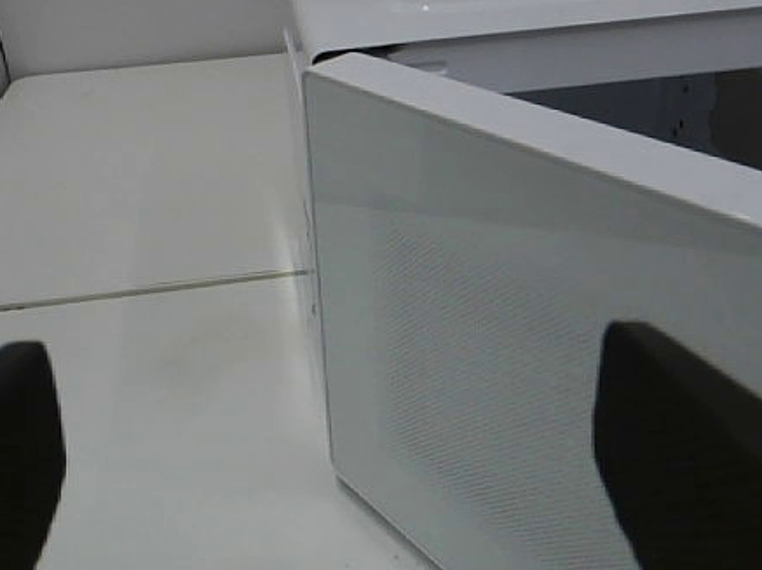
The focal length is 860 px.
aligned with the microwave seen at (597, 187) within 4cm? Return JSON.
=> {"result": false}
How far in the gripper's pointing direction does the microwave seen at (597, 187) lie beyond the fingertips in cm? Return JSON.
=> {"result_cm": 15.9}
